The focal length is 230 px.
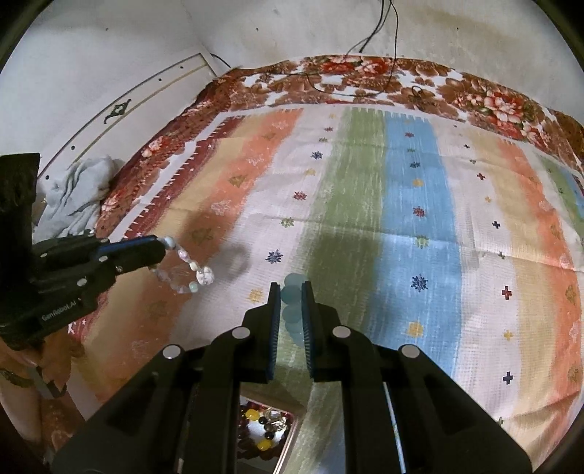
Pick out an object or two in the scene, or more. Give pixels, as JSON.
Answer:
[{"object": "light turquoise bead bracelet", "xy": [292, 297]}]

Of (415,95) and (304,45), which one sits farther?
(304,45)

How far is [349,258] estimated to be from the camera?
27.9 cm

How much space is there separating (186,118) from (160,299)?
0.731m

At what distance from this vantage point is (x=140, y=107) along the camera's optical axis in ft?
2.170

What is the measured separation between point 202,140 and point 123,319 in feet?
1.685

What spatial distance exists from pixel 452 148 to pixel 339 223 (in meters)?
0.339

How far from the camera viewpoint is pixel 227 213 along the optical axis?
368 millimetres

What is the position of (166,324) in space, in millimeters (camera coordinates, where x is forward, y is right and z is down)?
(256, -172, 121)

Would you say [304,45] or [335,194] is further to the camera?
[304,45]

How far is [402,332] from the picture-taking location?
20.8cm

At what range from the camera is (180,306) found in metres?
0.272

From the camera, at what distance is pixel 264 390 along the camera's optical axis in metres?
0.200

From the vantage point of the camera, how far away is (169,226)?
0.382m

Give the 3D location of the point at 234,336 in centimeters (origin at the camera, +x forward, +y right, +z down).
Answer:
(7.7, -2.2, 3.8)

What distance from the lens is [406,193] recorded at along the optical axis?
32.2 centimetres

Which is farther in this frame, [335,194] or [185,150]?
[185,150]

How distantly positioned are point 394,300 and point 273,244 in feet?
0.582
